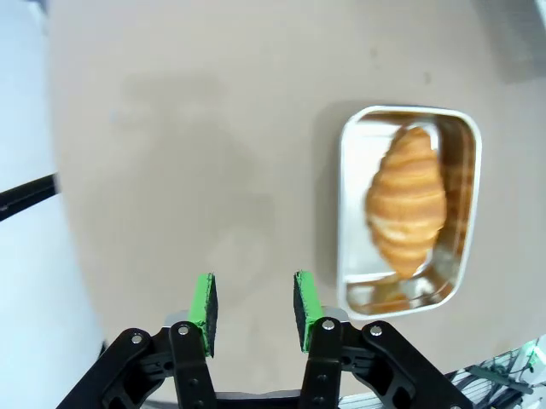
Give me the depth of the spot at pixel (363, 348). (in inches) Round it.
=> 4 in
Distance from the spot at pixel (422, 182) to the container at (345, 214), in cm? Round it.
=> 7 cm
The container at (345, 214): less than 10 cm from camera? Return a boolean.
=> false
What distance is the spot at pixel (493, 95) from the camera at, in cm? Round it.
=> 25 cm
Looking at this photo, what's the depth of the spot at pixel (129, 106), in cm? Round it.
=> 25 cm
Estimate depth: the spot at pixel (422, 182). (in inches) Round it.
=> 9 in
